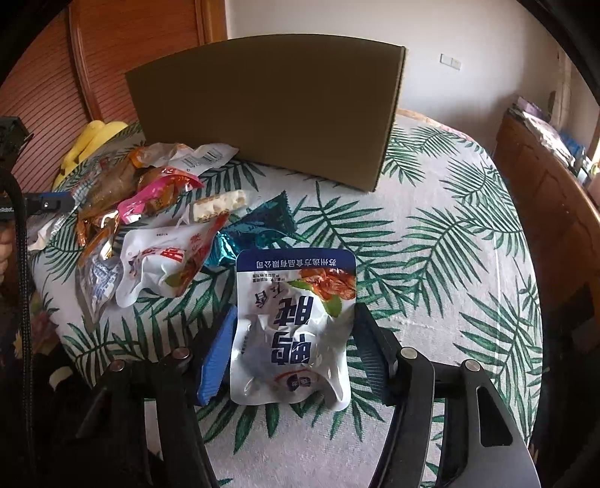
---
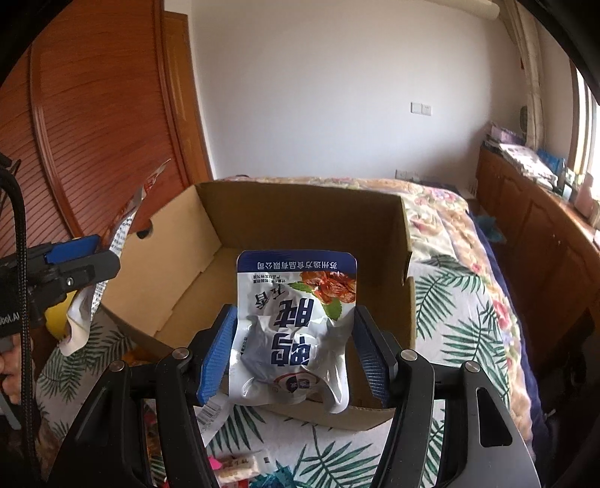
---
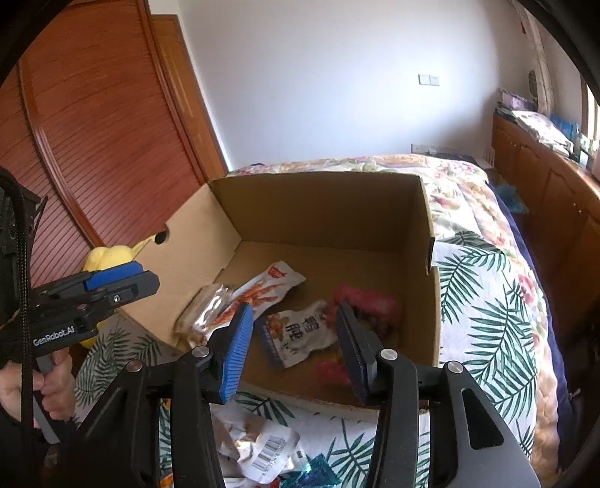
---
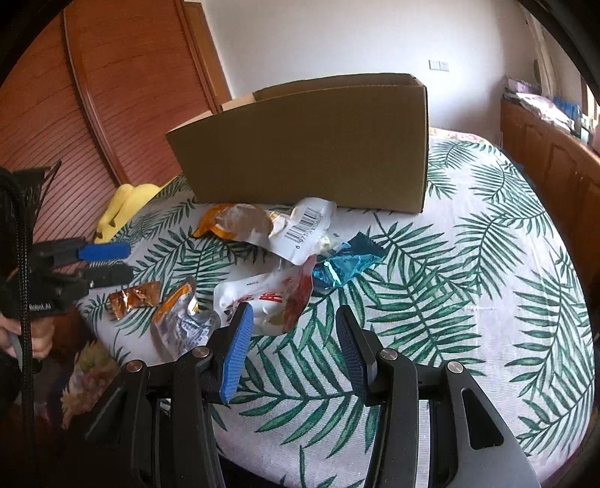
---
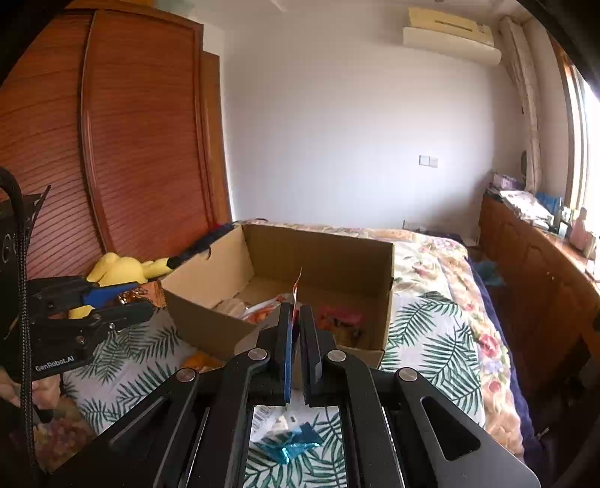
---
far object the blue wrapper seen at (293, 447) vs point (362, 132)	point (362, 132)
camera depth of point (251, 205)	2398 mm
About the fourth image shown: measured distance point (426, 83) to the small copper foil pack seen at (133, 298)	2159 mm
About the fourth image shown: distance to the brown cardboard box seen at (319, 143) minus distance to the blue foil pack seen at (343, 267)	28 mm
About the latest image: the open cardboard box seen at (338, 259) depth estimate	417 mm
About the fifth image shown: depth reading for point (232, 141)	2127 mm
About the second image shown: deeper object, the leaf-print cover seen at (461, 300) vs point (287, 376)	the leaf-print cover seen at (461, 300)
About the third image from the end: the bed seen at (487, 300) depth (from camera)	212 mm
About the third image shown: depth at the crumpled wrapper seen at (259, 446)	151 mm
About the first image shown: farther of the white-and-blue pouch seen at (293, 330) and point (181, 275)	point (181, 275)
